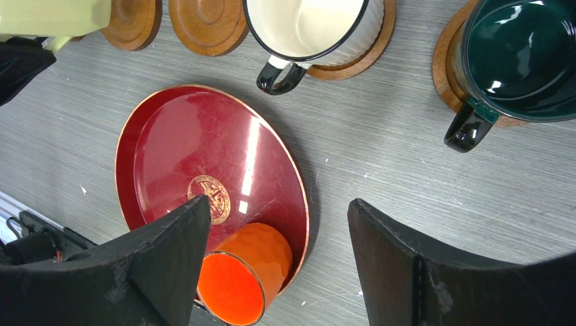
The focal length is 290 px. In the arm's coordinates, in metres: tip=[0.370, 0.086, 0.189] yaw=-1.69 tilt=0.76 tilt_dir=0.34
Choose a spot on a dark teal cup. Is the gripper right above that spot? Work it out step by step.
Dark teal cup: pixel (523, 54)
Where the gripper would land: (346, 151)
Gap right in the image ~ 0.137 m
Gap up in the image ~ 0.087 m
Image right, in the arm's axes = (cos(yaw), sin(yaw)) = (cos(-1.69), sin(-1.69)) = (-0.119, -0.993)
Image up, in the arm's axes = (-sin(yaw), cos(yaw)) = (0.993, -0.119)
Move = gap right * image right + gap up * image up = 0.137 * (-0.119, -0.993) + 0.087 * (0.993, -0.119) = (0.070, -0.146) m
New position = tip + move = (0.370, 0.086) + (0.070, -0.146) = (0.440, -0.060) m
Length of the move = sqrt(0.070**2 + (-0.146)**2) = 0.162 m
Lined up (within 0.02 m)? 0.162 >= 0.02, so no
